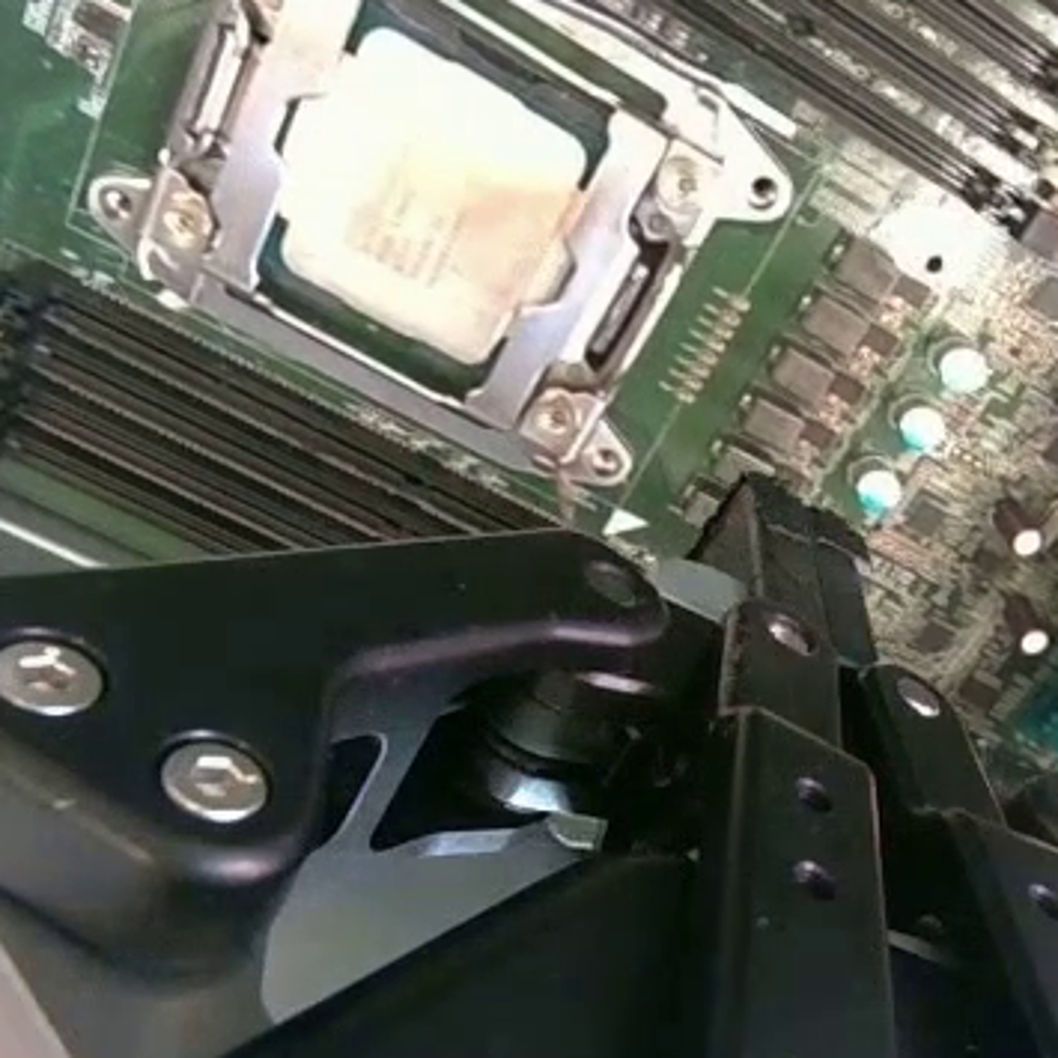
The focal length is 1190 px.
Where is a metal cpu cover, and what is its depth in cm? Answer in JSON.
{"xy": [546, 284], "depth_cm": 19.9}
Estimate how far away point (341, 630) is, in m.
0.086
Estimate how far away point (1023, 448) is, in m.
0.221
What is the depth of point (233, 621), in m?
0.081
